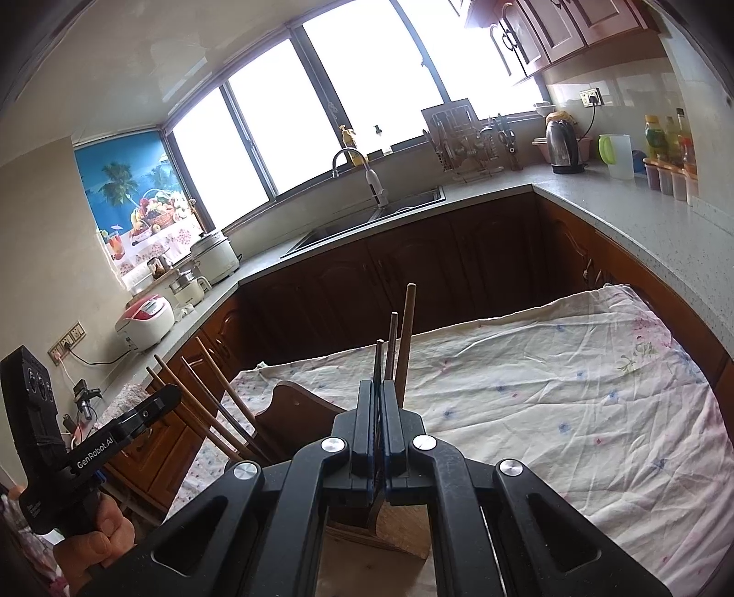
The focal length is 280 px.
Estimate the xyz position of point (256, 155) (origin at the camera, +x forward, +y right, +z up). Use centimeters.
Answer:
(165.5, -82.7, 113.4)

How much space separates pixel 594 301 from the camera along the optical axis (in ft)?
1.087

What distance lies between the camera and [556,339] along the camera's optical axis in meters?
0.331

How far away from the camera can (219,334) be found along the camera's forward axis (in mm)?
1177

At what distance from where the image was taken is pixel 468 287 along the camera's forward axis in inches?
45.74

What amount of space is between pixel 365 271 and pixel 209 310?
74.0cm

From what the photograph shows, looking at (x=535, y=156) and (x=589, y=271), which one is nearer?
(x=589, y=271)

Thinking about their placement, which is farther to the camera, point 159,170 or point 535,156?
point 159,170

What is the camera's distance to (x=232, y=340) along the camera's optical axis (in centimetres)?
124.8

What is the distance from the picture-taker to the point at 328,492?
0.222ft

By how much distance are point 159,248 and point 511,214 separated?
2102 millimetres

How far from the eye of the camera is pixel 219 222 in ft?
6.560

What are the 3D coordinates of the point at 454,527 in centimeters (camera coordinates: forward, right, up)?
(4.7, 1.8, -4.6)

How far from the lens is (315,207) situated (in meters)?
1.649

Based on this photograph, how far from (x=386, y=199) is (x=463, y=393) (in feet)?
4.267

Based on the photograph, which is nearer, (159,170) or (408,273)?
(408,273)

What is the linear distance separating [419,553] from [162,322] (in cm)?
137.4

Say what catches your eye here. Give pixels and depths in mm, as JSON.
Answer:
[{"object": "floral cloth", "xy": [573, 391], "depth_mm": 261}]
